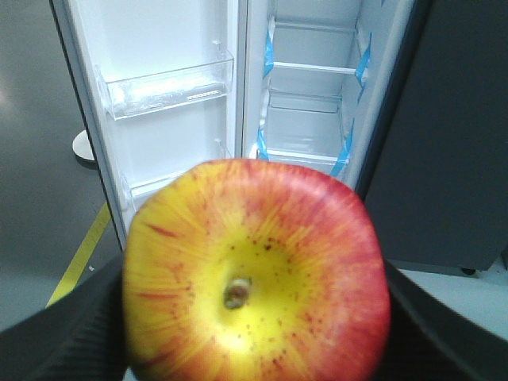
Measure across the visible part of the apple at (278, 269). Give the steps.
Physical span ≈ 6.2 cm
Endpoints: (124, 269), (383, 269)
Apparent span = 383 - 124 = 259 px
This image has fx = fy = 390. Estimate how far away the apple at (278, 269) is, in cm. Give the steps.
Depth = focal length · physical span / apparent span = 390 · 6.2 / 259 = 9.3 cm
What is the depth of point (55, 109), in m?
2.031
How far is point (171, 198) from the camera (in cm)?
9.7
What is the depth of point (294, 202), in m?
0.096
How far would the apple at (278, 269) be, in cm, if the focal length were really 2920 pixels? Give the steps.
Depth = focal length · physical span / apparent span = 2920 · 6.2 / 259 = 69.9 cm
